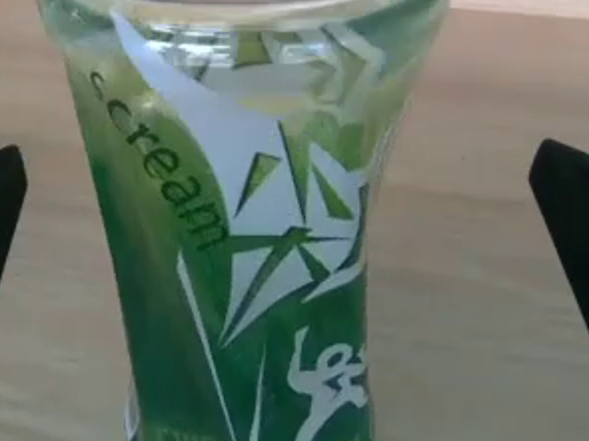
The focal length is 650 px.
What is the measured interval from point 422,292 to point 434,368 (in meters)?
0.03

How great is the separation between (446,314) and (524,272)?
0.132 ft

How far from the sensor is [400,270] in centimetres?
25.9

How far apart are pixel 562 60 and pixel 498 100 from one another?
6.5cm

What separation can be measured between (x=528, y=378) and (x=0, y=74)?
0.33m

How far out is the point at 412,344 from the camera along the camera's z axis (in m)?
0.23

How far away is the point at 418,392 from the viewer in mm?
220

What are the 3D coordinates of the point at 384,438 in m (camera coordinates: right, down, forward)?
(0.027, 0.067, 0.207)

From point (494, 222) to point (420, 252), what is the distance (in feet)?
0.12

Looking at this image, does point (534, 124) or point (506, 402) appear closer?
point (506, 402)

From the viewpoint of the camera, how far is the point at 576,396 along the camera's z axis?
22.0cm

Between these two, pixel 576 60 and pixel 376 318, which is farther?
pixel 576 60

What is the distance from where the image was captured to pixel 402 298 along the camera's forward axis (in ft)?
0.82

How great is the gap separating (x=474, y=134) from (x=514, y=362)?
137 mm

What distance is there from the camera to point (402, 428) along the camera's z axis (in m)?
0.21

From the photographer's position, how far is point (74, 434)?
0.20m

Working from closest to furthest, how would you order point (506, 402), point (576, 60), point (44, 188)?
point (506, 402) → point (44, 188) → point (576, 60)

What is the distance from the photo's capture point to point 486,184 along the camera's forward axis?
301mm

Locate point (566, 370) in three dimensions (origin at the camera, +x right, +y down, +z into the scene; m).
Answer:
(0.089, 0.050, 0.228)

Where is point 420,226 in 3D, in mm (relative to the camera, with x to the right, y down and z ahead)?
(52, 2, 280)

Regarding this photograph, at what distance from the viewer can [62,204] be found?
0.29 m

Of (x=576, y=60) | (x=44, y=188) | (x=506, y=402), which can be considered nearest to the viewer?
(x=506, y=402)
